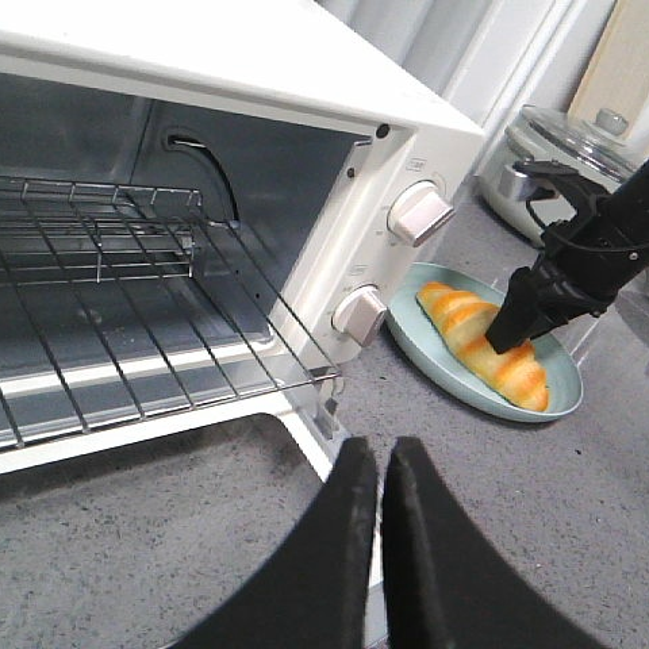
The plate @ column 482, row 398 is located 15.1 in from the end effector's fingertips.
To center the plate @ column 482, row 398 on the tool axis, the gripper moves 3.0 in right and 6.7 in down.
